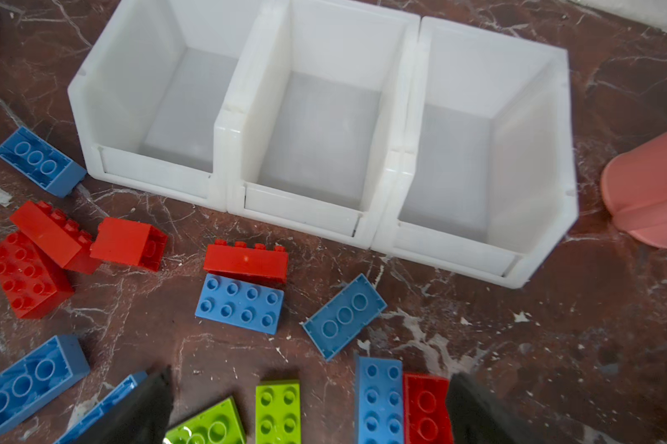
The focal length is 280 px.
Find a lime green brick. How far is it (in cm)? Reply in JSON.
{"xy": [277, 427], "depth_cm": 19.8}
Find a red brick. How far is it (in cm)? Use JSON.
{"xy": [425, 418], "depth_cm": 20.0}
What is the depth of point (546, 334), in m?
0.240
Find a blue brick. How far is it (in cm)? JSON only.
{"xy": [379, 412], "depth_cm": 20.3}
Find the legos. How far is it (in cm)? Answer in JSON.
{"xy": [240, 303], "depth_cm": 22.2}
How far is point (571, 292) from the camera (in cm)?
25.1
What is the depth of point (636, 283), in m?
0.255
